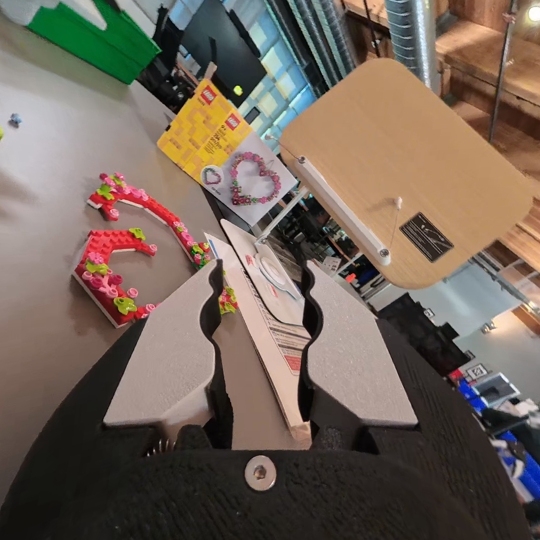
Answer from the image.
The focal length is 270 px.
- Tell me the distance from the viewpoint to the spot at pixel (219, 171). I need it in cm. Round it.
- approx. 53 centimeters
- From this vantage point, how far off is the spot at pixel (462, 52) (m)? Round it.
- approx. 3.32 meters
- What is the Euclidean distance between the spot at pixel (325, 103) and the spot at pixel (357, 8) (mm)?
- approx. 5356 millimeters
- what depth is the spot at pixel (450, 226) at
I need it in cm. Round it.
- approx. 40 centimeters
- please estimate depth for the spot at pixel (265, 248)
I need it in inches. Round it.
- approx. 22 inches
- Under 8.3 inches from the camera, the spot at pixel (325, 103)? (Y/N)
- N
